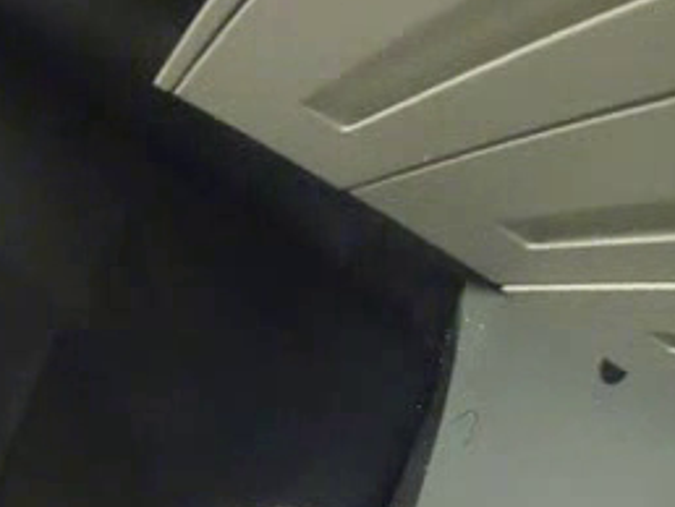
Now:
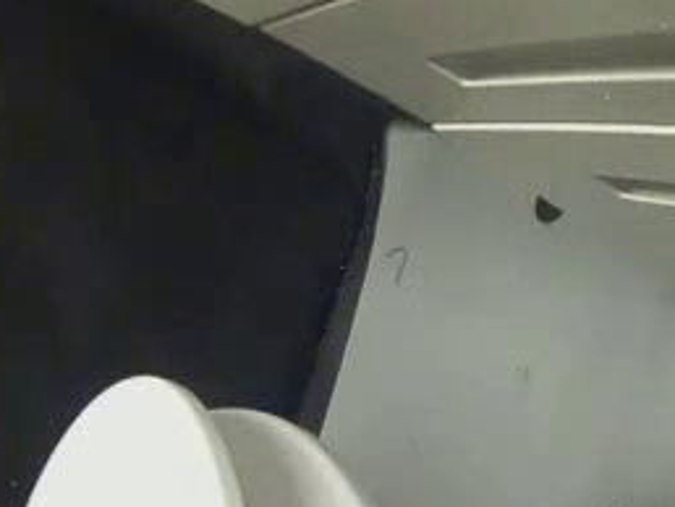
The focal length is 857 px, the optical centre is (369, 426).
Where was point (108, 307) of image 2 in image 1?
[192, 456]
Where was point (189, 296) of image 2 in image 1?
[270, 453]
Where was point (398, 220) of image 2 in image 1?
[471, 382]
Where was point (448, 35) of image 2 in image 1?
[514, 202]
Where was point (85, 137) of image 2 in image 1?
[180, 286]
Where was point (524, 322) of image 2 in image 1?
[589, 476]
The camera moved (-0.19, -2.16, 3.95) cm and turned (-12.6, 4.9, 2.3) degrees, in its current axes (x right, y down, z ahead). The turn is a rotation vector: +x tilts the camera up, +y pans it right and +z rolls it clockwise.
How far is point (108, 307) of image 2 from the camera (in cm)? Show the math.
Match in image 1: (192, 456)
Lens distortion: too large to triangulate
Depth by eye ≈ 100.4 cm
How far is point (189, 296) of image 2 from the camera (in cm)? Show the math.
Match in image 1: (270, 453)
Lens distortion: too large to triangulate
Depth by eye ≈ 106.7 cm
